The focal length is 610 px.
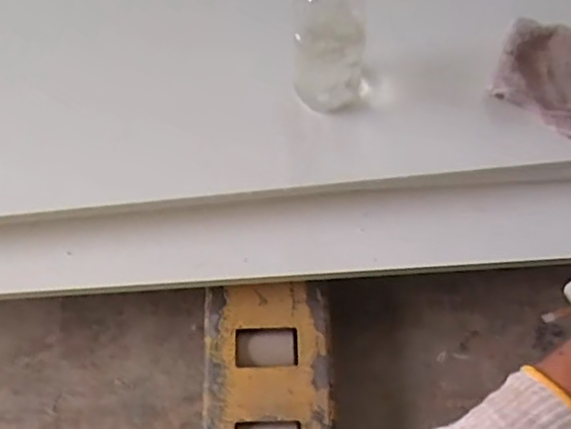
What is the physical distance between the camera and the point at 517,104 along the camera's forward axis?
0.72 metres

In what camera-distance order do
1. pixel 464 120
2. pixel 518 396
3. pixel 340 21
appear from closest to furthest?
pixel 518 396 < pixel 340 21 < pixel 464 120

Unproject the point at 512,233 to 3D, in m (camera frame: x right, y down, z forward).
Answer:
(0.265, 0.022, 0.711)

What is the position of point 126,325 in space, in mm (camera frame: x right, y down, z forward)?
(-214, 150, 822)

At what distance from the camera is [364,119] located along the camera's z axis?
74.5 cm

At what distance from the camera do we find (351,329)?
81.5 centimetres

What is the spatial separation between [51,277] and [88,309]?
140mm

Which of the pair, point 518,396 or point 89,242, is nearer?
point 518,396

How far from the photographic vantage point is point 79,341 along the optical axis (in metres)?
0.82

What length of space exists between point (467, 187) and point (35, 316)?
59.1 cm

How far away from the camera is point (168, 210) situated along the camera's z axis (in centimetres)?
70.1

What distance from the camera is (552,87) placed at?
73.6 centimetres

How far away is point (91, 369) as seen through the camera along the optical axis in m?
0.80

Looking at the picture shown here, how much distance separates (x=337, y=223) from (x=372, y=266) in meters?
0.06

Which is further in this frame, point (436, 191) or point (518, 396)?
point (436, 191)

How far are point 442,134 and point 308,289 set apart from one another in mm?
253

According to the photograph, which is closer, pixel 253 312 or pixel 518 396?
pixel 518 396

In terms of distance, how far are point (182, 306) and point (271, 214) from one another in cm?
22.0

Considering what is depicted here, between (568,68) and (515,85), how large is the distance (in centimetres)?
9.5

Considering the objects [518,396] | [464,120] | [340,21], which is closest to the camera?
[518,396]

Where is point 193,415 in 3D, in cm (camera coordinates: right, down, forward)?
(-11.5, 25.0, 76.0)

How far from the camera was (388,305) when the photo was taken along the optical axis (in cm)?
82.5

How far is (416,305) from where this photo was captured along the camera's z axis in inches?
31.98
